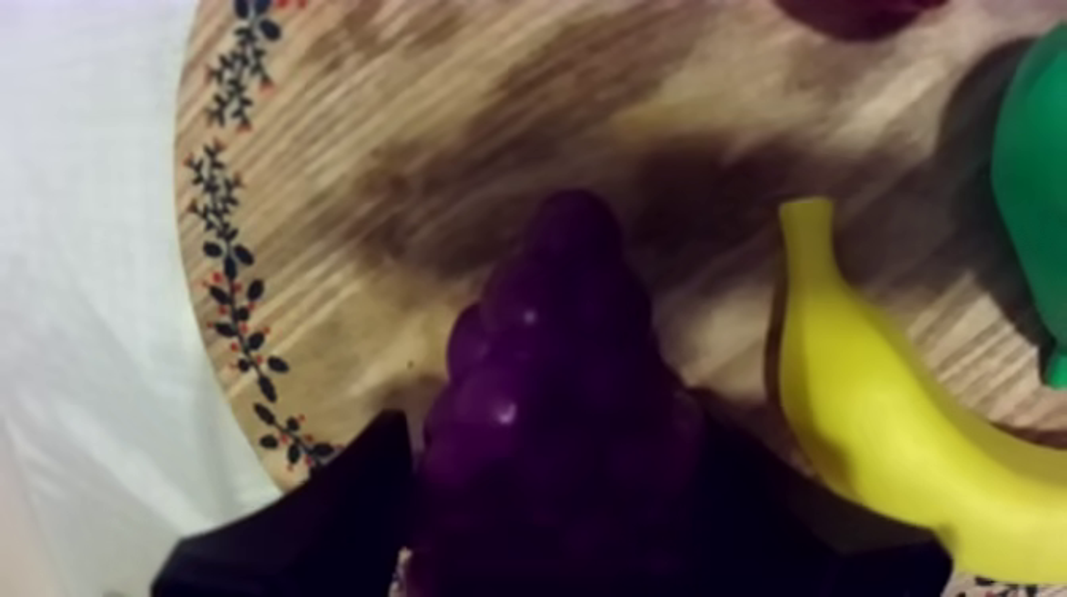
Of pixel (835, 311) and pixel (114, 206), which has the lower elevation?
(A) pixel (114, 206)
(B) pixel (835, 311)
(A) pixel (114, 206)
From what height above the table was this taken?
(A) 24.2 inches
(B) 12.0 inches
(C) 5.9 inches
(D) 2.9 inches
(C) 5.9 inches
